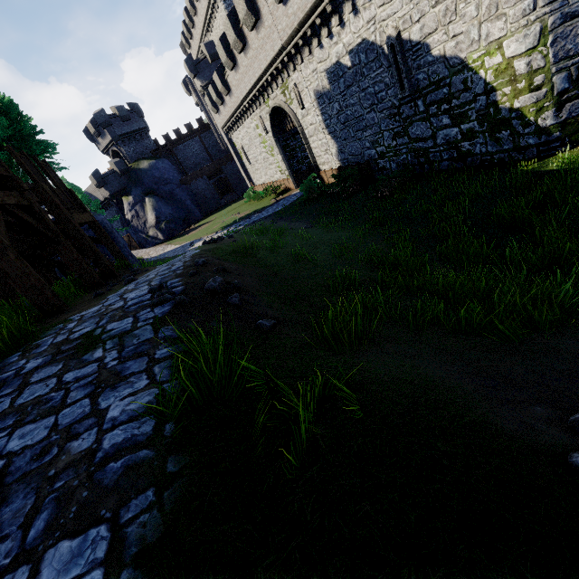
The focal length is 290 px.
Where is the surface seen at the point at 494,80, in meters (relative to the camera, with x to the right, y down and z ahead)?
(6.68, -6.80, 9.44)

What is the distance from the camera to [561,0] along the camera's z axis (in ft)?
24.9

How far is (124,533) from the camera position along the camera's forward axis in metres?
1.49

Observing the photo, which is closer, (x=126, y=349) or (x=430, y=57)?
(x=126, y=349)

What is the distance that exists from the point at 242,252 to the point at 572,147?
10851 millimetres

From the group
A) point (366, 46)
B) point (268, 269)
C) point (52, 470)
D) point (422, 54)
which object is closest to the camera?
point (52, 470)

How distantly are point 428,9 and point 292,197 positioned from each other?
48.4 feet

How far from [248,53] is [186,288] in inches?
890

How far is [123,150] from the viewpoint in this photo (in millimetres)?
40531

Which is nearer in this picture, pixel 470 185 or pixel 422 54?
pixel 470 185

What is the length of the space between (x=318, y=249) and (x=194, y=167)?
46.0 m

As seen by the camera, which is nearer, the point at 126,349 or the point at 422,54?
the point at 126,349

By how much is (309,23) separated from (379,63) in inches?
177

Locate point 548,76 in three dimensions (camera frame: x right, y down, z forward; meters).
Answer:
(7.55, -6.20, 8.43)

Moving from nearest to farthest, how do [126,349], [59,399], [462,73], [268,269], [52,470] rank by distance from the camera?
1. [52,470]
2. [59,399]
3. [126,349]
4. [268,269]
5. [462,73]

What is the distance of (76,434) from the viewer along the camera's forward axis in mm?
2227

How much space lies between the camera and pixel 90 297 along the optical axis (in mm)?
6621

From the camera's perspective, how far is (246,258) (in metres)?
6.75

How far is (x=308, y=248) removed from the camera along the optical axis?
9156mm

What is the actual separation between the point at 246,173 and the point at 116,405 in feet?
124

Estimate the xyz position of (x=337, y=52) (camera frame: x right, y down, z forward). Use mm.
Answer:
(2369, -11581, 14172)

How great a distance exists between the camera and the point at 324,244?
9.59 m

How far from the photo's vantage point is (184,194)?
134ft
